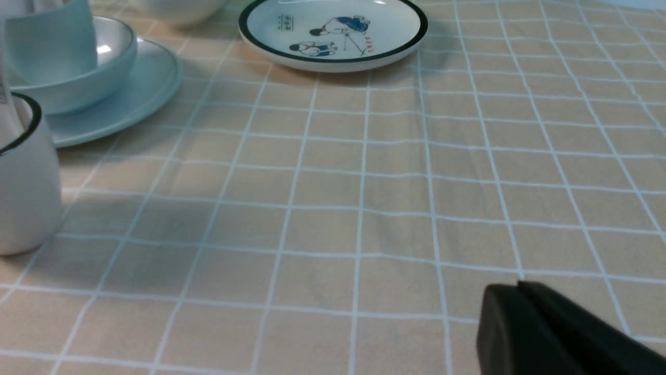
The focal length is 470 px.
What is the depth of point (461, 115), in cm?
40.1
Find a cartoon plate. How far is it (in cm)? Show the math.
Location: (334, 35)
Opposite edges: (242, 36), (423, 36)
Apparent span = 423 − 242 = 181 px
Physical span ≈ 17.6 cm
Distance from the camera = focal length × physical span / apparent span = 470 × 17.6 / 181 = 45.7 cm
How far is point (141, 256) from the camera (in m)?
0.28
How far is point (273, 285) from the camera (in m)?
0.27
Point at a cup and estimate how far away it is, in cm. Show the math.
Location: (31, 201)
Opposite edges: (30, 98), (30, 249)
Apparent span = 249 − 98 = 151 px
Physical span ≈ 8.8 cm
Distance from the camera = focal length × physical span / apparent span = 470 × 8.8 / 151 = 27.4 cm
